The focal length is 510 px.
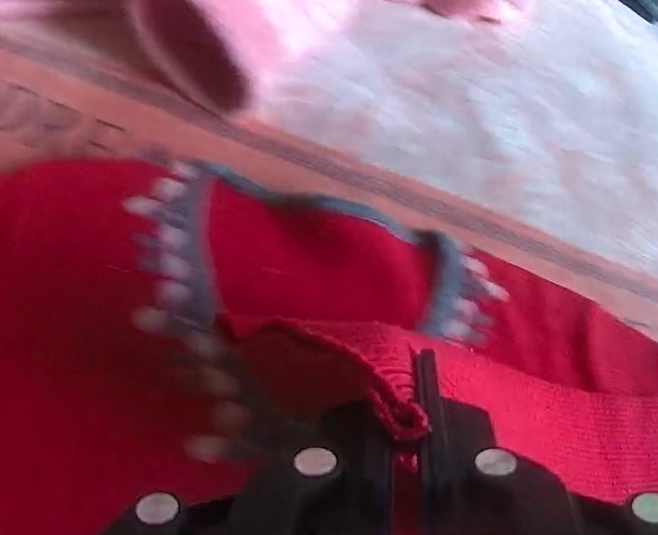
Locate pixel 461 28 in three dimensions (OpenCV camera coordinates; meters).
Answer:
(0.128, -0.242, 0.456)

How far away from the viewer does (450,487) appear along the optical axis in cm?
7.5

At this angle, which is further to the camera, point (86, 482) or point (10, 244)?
point (10, 244)

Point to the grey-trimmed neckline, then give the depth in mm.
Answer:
[186, 230], 246 mm

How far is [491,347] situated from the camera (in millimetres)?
256

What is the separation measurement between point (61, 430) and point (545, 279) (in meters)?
0.278

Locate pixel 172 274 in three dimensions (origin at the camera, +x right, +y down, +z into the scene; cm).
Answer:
(-7.4, 0.4, 23.0)

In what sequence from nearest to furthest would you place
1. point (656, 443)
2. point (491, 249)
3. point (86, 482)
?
point (86, 482)
point (656, 443)
point (491, 249)

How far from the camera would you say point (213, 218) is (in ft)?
0.840

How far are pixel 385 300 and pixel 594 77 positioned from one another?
433 millimetres

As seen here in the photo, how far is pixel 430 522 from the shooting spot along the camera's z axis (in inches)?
2.84

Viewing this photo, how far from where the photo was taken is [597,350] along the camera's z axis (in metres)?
0.264

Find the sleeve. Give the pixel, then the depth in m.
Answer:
(401, 403), 0.095 m

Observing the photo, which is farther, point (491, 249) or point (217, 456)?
point (491, 249)

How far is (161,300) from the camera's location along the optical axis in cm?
22.1

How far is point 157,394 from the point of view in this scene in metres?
0.199

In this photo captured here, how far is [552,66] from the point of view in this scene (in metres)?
0.473

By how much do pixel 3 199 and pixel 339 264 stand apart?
7.36 inches

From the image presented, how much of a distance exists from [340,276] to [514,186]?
16.8 cm
